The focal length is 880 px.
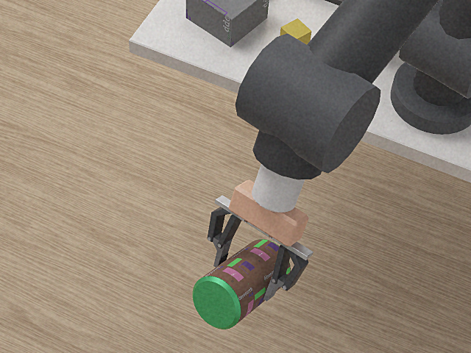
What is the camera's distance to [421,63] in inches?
48.40

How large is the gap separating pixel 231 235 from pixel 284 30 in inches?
17.77

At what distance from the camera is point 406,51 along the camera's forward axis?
1.231 meters

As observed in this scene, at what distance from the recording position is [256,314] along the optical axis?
1.908m

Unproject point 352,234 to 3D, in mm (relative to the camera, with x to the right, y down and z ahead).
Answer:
(272, 136, 2037)

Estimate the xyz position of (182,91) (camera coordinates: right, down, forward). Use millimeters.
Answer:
(-138, -220, 2270)

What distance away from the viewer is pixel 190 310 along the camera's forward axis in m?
1.907

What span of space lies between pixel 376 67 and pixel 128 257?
1.179m

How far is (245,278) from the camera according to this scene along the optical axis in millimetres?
999

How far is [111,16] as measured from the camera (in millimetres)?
2418

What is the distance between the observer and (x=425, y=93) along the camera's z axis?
1.281 metres

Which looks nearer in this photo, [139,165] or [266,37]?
[266,37]

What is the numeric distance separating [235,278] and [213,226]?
0.070 m

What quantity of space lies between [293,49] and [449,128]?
0.472 metres

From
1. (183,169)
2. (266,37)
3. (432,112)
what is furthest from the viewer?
(183,169)

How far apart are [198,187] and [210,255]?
18.9 cm

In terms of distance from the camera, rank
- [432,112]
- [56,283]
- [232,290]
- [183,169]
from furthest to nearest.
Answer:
[183,169] → [56,283] → [432,112] → [232,290]

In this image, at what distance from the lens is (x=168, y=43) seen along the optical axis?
4.535ft

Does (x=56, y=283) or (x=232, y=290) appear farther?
(x=56, y=283)

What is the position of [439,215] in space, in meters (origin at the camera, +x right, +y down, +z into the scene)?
(0.483, 0.091, 2.080)

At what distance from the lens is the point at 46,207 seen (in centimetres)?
204.7

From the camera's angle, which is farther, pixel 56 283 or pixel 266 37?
pixel 56 283

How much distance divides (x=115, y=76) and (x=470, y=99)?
1.204 meters
